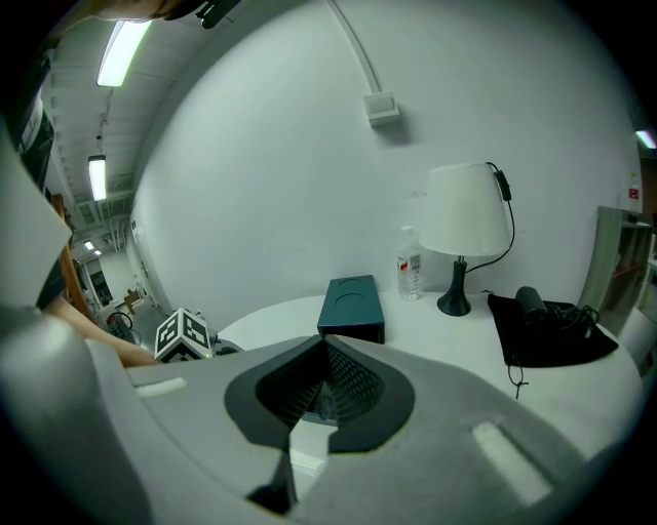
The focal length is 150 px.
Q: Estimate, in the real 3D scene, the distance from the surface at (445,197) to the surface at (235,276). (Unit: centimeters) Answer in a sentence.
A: The 3D distance between the surface at (445,197) and the surface at (235,276) comes to 92.8 cm.
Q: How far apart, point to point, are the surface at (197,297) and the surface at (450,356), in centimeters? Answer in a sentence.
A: From the surface at (197,297) to the surface at (450,356) it is 161.1 cm.
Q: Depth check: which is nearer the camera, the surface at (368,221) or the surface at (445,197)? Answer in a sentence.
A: Between the surface at (368,221) and the surface at (445,197), the one closer to the camera is the surface at (445,197).
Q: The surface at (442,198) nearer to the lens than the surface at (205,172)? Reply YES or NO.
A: YES.
